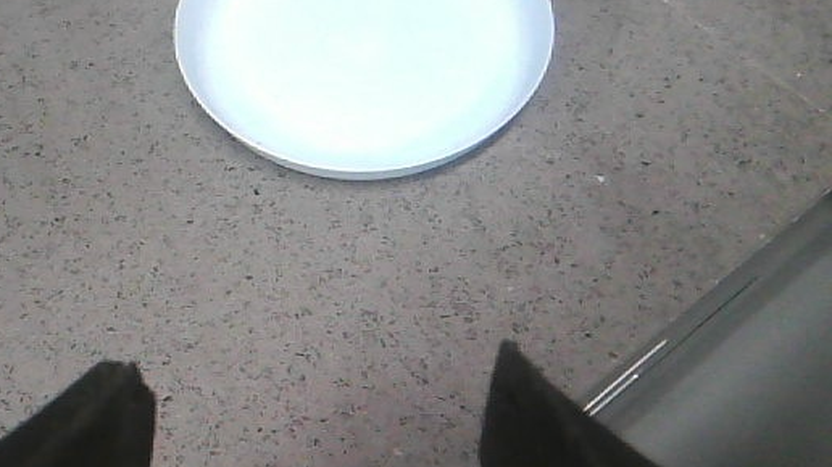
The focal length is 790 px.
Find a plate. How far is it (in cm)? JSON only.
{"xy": [365, 34], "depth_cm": 40.2}
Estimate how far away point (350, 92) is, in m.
0.38
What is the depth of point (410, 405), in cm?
30.8
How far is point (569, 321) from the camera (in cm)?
32.2
